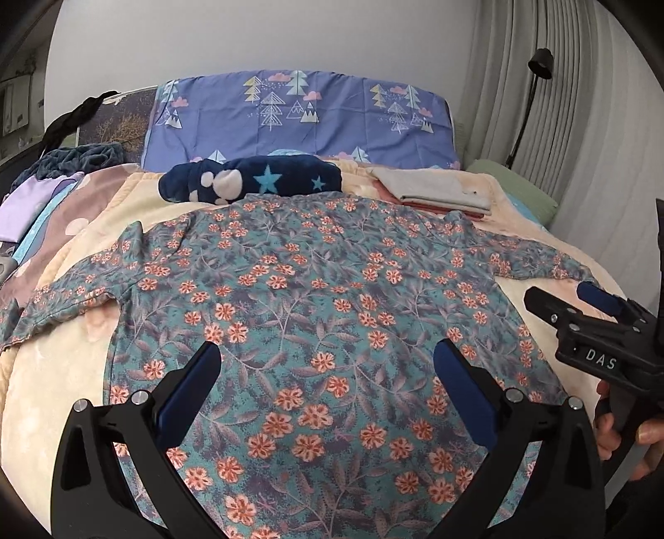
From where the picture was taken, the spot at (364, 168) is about 718 mm away.
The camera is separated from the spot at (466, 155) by 1334 mm.
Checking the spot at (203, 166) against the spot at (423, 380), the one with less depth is the spot at (423, 380).
